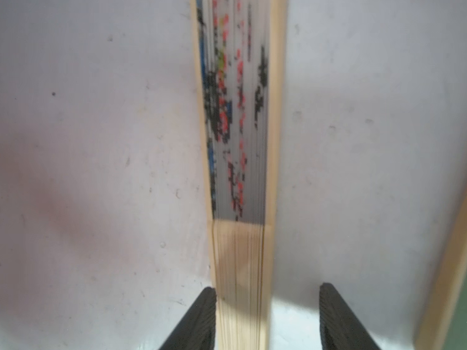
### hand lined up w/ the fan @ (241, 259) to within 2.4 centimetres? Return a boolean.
True

